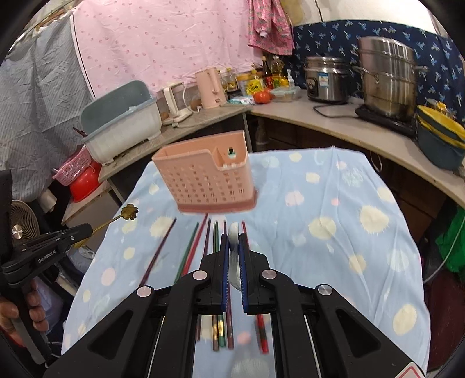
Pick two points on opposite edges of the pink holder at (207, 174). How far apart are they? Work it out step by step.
Actual size ≈ 16.1 cm
Edge pixels: (196, 138), (211, 212)
Size in the image = sqrt((211 - 196)^2 + (212 - 138)^2) = 76 px
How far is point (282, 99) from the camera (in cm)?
87.6
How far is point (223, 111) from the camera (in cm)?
84.9
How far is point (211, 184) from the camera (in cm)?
34.2
